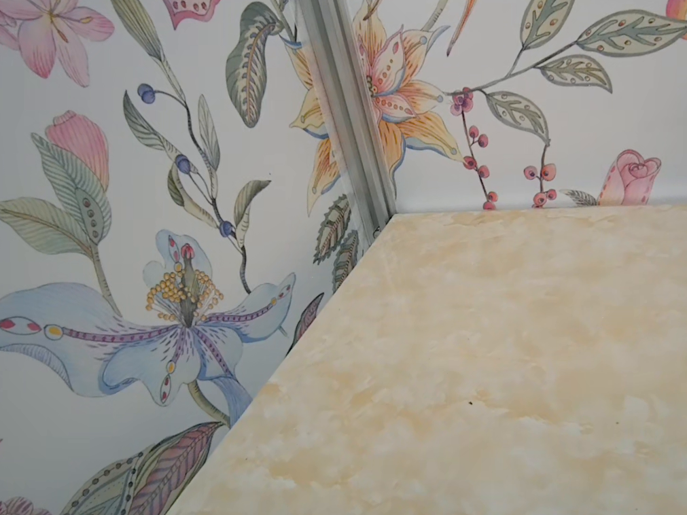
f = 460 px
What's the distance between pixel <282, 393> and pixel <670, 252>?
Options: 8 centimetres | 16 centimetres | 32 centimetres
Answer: 32 centimetres
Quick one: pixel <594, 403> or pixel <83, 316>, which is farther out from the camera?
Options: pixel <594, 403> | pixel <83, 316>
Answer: pixel <83, 316>
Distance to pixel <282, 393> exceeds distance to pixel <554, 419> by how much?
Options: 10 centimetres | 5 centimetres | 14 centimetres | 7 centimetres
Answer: 10 centimetres
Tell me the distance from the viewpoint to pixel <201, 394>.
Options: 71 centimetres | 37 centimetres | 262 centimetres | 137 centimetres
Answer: 37 centimetres
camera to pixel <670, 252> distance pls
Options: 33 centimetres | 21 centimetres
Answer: 33 centimetres
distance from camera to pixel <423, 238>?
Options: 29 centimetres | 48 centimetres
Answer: 48 centimetres
